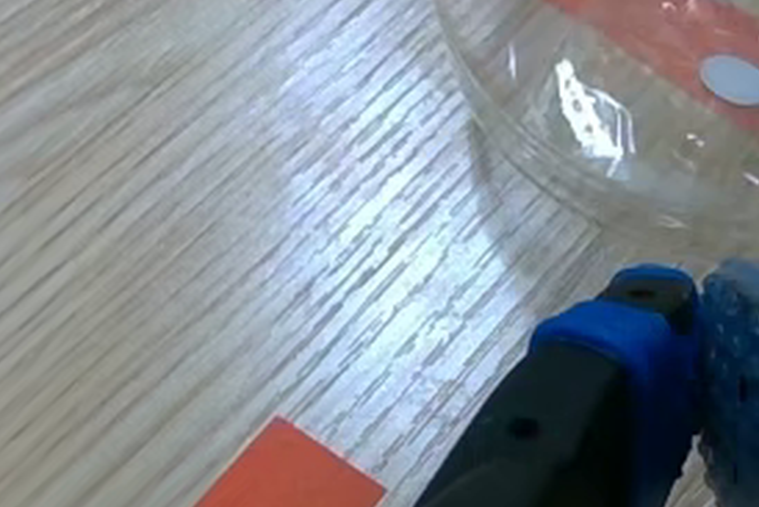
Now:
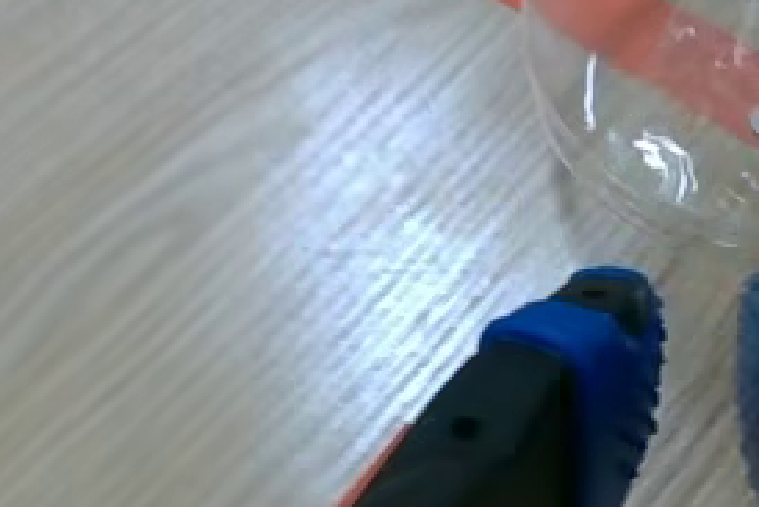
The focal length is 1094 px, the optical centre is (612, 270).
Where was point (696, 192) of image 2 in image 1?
[634, 156]
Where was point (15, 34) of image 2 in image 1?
out of view
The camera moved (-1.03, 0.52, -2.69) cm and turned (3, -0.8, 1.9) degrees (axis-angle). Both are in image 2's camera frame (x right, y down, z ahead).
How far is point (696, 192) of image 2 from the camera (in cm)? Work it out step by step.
Match in image 1: (634, 156)
Lens distortion: small
Without the rotation = (634, 156) rotated by (-3, 0.8, -1.9) degrees = (646, 213)
Parallax in x = 646 - 696 = -50 px
Pixels from centre = 646 - 612 = 34 px
Depth = (focal length * move right - pixels from centre * move ahead) / parallax = (1094 * (-1.03) - 34 * (-2.69)) / (-50) = (-1126.82 - (-91.46)) / (-50) = -1035.36 / (-50) = 20.7 cm
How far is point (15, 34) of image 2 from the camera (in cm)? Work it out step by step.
Match in image 1: out of view, so can't triangulate
Depth by eye ~ 22.5 cm
